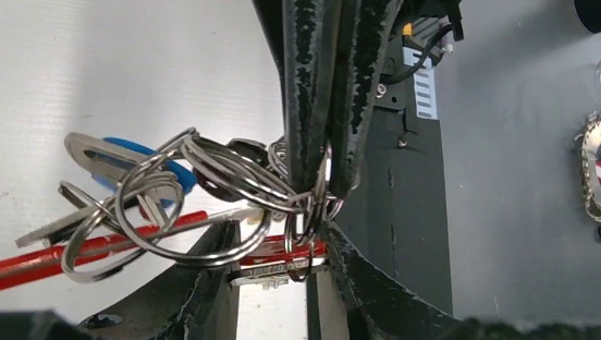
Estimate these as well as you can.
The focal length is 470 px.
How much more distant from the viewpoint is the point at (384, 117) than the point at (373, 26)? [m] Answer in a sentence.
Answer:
Relative to the point at (373, 26), the point at (384, 117) is further back by 0.373m.
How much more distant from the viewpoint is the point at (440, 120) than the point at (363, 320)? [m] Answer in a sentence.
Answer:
Relative to the point at (363, 320), the point at (440, 120) is further back by 0.415m.
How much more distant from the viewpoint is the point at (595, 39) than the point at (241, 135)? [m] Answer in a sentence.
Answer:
Relative to the point at (241, 135), the point at (595, 39) is further back by 0.286m.
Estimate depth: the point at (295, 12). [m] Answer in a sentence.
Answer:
Measured from the camera, the point at (295, 12) is 0.077m away.
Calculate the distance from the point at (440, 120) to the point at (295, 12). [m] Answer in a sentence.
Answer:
A straight line from the point at (440, 120) to the point at (295, 12) would be 0.435m long.
